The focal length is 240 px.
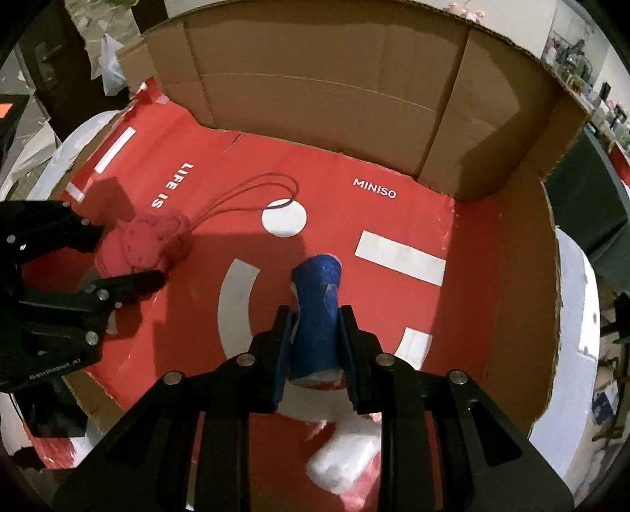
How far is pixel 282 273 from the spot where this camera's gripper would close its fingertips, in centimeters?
4.0

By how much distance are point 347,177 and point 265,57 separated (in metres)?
0.119

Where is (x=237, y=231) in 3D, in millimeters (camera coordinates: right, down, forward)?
(-54, -14, 168)

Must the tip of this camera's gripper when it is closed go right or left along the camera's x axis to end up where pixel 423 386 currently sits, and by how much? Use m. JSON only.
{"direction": "right", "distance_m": 0.035}

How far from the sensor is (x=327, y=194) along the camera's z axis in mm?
182

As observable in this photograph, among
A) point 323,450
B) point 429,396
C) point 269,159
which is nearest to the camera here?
point 429,396

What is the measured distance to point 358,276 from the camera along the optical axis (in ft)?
0.507

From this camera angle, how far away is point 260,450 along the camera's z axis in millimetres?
104

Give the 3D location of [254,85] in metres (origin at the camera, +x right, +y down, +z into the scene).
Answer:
(-0.048, -0.138, 0.164)

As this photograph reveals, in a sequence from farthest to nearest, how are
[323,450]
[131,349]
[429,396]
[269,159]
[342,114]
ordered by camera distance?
[269,159], [342,114], [131,349], [323,450], [429,396]

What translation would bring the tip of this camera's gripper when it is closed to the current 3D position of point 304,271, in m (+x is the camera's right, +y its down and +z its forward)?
(-0.006, -0.026, -0.001)

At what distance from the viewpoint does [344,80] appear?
0.136 m

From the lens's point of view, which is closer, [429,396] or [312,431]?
[429,396]

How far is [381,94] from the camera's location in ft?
0.442

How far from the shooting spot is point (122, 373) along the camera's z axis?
0.117m

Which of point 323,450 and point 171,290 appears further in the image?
point 171,290

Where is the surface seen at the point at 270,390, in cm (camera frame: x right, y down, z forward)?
(-1.3, 4.1, 6.3)

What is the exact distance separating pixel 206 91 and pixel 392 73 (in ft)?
0.564

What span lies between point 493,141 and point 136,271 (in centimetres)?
25.1

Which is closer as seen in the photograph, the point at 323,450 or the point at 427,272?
the point at 323,450

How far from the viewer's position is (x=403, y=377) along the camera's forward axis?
2.49 inches

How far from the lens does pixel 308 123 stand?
0.601ft

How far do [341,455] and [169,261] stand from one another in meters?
0.162

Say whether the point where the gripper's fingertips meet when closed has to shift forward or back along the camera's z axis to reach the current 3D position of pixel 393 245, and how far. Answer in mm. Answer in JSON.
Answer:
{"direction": "forward", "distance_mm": 34}

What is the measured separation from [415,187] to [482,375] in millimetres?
149

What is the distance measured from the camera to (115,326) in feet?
0.433

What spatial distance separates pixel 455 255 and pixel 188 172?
0.783ft
